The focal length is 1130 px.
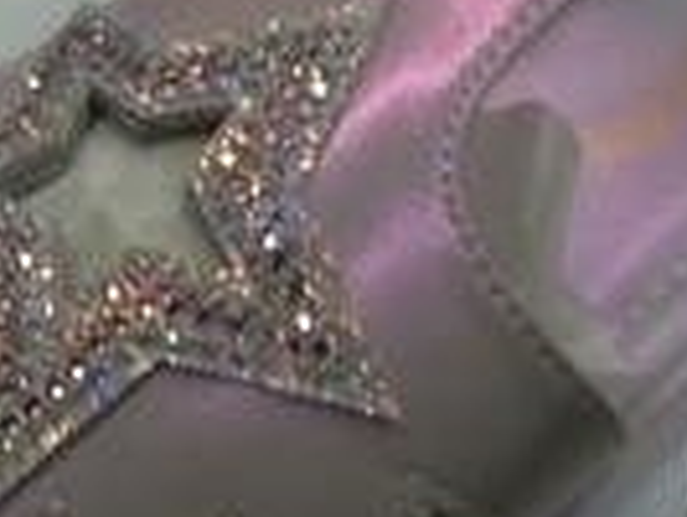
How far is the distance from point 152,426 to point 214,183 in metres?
0.020

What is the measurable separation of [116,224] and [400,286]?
0.023m

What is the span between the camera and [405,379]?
0.305ft

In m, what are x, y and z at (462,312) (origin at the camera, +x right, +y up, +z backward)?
(0.009, -0.004, -0.094)

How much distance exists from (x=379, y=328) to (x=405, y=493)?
14 millimetres

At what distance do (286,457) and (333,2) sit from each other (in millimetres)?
38

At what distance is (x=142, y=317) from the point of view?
3.45 inches

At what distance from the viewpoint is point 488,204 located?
0.098m

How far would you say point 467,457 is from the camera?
0.314ft

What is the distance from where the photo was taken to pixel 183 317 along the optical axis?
88 mm

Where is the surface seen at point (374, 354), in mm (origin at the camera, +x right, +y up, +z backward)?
(2, -8, -92)

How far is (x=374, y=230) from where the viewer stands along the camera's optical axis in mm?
93

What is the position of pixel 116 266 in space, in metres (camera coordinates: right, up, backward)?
(-0.018, -0.001, -0.089)

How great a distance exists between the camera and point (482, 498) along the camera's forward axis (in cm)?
9.7

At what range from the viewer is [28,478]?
0.276 feet

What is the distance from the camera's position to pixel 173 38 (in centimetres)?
9.6
